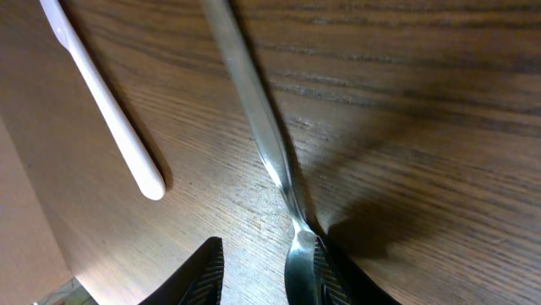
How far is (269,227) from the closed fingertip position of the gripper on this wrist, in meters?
0.016

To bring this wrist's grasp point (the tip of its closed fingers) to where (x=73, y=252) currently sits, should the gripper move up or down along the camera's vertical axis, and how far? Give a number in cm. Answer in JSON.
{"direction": "down", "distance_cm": 11.0}

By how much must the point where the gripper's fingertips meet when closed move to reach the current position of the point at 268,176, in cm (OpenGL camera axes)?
(0.0, 2.5, -0.6)

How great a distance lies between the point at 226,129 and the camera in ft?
0.347

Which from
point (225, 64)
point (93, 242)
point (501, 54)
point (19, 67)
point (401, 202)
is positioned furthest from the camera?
point (93, 242)

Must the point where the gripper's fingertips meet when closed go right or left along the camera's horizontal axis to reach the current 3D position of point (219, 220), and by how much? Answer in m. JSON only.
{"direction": "left", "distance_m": 0.024}

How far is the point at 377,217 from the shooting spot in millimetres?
80

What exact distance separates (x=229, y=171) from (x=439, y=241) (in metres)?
0.076

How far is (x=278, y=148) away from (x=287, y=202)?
2.0 centimetres

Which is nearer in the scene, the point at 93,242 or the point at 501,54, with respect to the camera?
the point at 501,54

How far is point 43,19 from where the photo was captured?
0.559ft

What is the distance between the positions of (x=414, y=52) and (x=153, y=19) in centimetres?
9.7

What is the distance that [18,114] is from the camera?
298 mm

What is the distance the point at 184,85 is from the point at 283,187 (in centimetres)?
5.8

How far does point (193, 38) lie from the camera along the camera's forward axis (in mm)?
99

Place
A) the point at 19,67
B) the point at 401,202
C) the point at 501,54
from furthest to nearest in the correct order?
the point at 19,67 → the point at 401,202 → the point at 501,54

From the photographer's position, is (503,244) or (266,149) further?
(266,149)

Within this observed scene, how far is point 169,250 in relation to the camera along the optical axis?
180mm

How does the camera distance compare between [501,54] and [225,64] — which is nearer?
[501,54]

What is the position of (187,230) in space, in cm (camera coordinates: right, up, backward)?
(-4.8, -4.3, -15.5)

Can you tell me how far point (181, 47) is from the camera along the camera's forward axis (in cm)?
10.5

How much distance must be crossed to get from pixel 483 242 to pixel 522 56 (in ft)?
0.140

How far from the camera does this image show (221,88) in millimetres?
100

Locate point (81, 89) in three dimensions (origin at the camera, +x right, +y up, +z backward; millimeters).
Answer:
(-121, 41, -173)

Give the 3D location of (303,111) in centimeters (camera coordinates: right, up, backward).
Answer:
(1.0, 1.3, -8.2)

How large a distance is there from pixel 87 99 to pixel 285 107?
0.496 feet

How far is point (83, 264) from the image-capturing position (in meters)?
0.379
